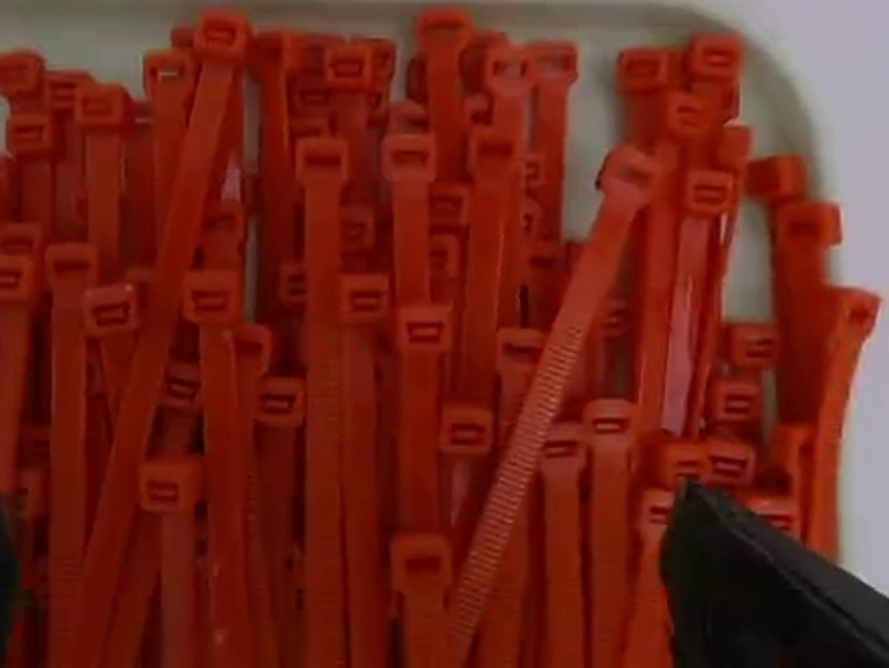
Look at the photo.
Prompt: Find how much the tray at (79, 9) is above or below the end effector axis, per the wrist camera.
Response: Nudge it 0.046 m up.

Prompt: How far in the gripper's pointing direction does the tray at (79, 9) lie beyond the fingertips?
Response: 0.085 m from the fingertips.

Prompt: am i left of the tray at (79, 9)
Yes or no?
Response: no

